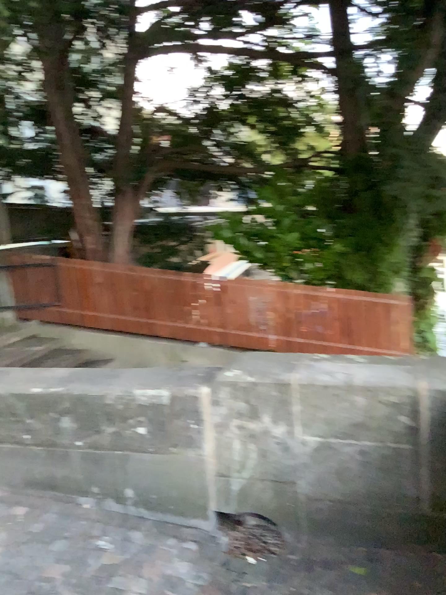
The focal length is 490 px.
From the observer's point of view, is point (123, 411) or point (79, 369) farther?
point (79, 369)

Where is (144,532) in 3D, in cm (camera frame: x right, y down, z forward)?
(-40, 122, 251)

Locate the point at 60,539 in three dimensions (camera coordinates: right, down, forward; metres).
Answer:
(-0.80, 1.23, 2.45)

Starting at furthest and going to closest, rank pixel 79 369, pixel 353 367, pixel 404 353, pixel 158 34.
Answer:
pixel 158 34 > pixel 79 369 > pixel 404 353 > pixel 353 367

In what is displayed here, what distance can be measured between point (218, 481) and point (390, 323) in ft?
3.93

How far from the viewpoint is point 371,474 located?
2.24m

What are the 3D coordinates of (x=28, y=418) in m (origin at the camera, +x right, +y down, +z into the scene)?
(-1.10, 0.72, 2.81)

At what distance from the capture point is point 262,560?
2299 millimetres

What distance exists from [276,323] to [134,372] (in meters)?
0.89

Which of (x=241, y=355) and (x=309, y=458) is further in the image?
(x=241, y=355)

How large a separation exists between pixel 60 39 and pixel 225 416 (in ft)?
9.72

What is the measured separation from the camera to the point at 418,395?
2.12 meters

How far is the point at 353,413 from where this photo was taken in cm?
224

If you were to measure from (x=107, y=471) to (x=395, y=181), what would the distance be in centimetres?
288

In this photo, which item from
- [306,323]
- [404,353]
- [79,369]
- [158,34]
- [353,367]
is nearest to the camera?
[353,367]

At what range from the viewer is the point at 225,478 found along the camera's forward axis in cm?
249

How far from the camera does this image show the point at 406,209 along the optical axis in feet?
11.7

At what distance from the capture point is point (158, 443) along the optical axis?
2584 millimetres

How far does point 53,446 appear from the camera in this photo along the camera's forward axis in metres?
2.79

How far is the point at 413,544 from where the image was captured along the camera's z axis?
7.17 ft

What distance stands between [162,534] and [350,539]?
92 centimetres

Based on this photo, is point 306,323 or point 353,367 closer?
point 353,367

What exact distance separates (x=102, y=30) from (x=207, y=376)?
9.68 feet
